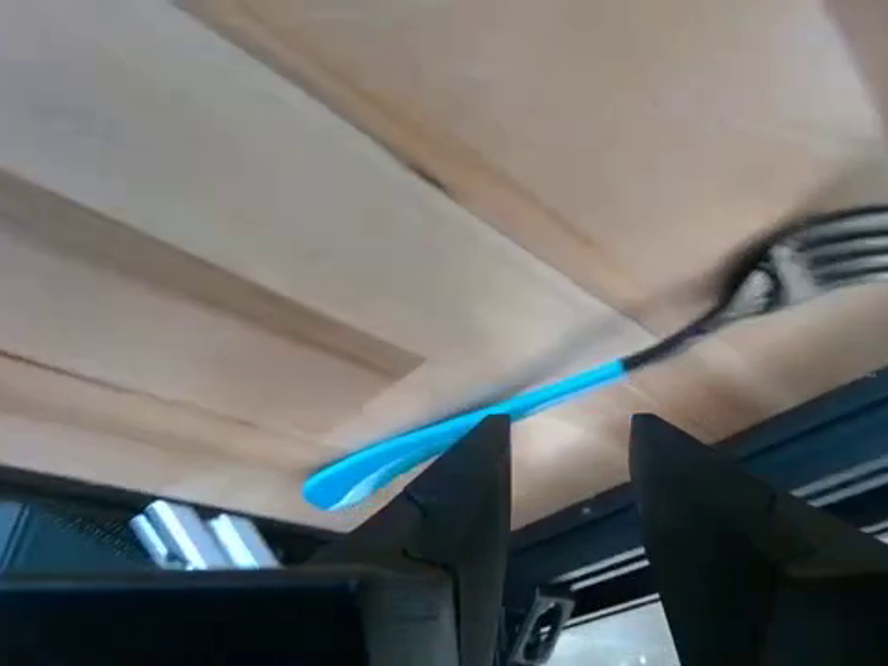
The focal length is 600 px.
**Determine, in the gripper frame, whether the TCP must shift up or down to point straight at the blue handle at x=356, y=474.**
Down

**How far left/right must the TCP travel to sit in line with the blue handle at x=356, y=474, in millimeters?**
Left by 50mm

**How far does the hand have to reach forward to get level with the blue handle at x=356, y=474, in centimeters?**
2.5cm

